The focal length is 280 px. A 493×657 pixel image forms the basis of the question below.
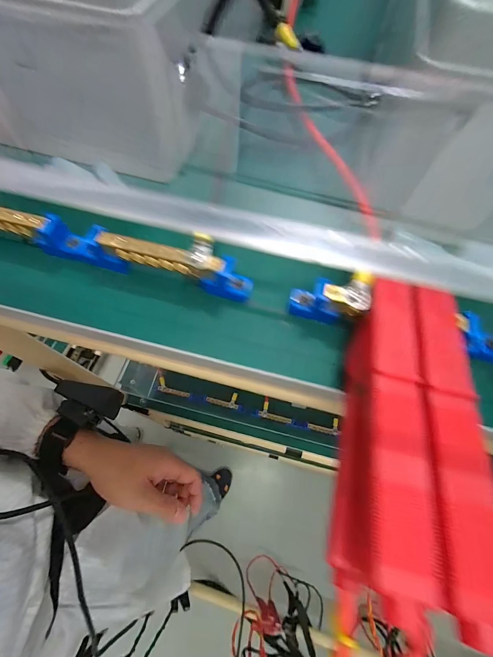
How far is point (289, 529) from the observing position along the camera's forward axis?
109.3cm

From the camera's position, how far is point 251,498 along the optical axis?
1181 millimetres

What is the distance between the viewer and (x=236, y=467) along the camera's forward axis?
125.3 centimetres

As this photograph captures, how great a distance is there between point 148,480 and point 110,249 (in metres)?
0.259

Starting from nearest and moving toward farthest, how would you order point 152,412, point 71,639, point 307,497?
point 71,639 < point 152,412 < point 307,497

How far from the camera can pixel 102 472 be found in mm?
285

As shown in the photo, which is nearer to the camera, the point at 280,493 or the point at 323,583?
the point at 323,583

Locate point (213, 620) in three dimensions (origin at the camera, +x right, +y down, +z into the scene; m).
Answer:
(-0.087, 0.764, 0.733)

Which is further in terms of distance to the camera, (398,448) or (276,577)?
(276,577)

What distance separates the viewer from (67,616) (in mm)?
301

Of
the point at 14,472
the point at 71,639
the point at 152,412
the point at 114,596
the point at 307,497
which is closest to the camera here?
the point at 14,472

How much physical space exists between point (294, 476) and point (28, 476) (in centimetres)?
113.1

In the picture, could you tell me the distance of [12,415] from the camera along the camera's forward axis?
28.3 centimetres

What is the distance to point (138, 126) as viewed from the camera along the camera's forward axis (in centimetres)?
25.2

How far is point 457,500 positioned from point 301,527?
1248 millimetres

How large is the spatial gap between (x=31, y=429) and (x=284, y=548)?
1.117 metres

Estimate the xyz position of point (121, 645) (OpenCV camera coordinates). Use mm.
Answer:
(-213, 539, 477)

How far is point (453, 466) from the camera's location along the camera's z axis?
0.294 feet

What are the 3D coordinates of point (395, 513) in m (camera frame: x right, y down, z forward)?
(0.043, 0.053, 0.080)

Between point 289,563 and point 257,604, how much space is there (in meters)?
0.243

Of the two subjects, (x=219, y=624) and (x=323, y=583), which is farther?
(x=323, y=583)

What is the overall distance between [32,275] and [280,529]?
126.9 centimetres

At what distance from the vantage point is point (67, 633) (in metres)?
0.303
